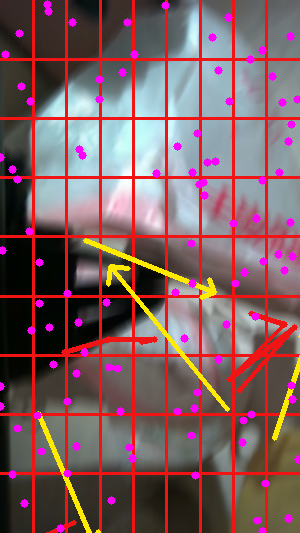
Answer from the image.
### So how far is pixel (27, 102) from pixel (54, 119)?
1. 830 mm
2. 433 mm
1

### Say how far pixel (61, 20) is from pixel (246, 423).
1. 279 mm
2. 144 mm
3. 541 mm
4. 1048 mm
4

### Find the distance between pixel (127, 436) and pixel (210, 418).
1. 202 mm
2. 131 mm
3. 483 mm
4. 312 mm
2

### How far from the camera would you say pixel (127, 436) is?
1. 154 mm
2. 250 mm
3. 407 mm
3

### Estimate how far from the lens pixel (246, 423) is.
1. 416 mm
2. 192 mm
1

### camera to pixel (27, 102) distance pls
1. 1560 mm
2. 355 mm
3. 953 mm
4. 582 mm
3

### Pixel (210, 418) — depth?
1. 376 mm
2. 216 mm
1

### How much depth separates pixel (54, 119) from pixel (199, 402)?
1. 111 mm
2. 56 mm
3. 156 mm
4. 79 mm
2

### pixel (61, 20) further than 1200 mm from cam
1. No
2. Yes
1

